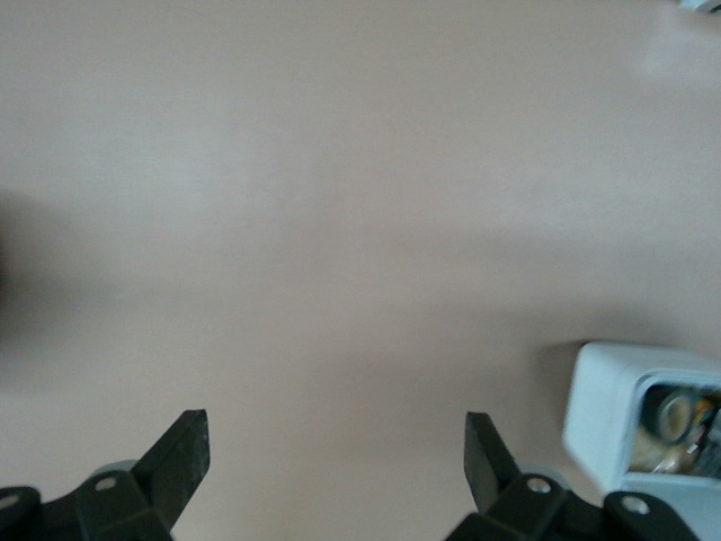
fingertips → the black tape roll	420 millimetres
